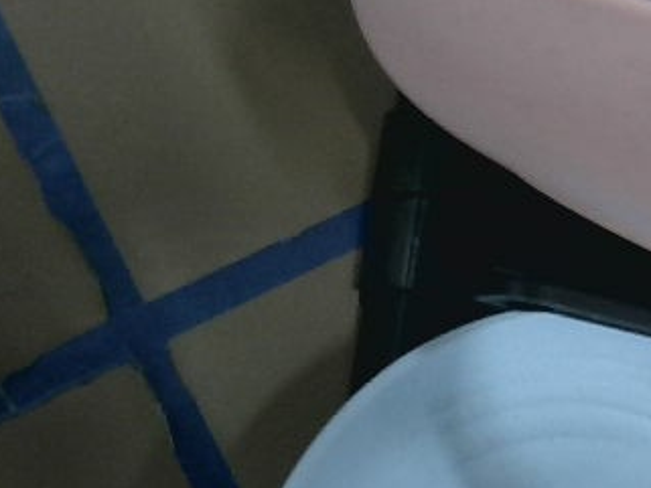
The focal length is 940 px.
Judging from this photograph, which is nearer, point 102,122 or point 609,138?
point 609,138

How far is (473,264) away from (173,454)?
8.4cm

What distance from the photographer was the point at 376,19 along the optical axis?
0.14 metres

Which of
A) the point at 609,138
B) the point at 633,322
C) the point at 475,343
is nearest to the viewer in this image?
the point at 609,138

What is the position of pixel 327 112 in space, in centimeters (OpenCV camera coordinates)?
(0.1, -3.3, 24.4)

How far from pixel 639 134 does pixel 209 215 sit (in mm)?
140

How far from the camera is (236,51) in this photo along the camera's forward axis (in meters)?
0.24

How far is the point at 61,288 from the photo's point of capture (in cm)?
22.0

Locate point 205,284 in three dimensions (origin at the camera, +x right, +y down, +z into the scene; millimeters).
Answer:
(-28, 10, 229)

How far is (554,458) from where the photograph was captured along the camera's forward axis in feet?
0.74

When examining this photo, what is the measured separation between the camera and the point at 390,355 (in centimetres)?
21.9

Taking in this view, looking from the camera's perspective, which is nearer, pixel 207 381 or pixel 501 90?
pixel 501 90

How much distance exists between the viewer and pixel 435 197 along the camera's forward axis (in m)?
0.22

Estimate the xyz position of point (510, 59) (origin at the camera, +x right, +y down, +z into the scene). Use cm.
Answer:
(2.3, -2.3, 11.8)

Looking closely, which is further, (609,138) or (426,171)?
(426,171)

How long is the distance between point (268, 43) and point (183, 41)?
21 mm

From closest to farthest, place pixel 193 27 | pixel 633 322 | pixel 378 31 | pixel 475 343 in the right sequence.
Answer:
pixel 378 31
pixel 633 322
pixel 475 343
pixel 193 27

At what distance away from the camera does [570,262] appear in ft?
0.74

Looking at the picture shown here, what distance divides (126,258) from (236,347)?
3.3 cm

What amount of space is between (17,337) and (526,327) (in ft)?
0.38

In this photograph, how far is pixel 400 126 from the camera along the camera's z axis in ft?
0.78

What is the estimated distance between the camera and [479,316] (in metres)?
0.22

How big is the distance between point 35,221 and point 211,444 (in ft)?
0.21
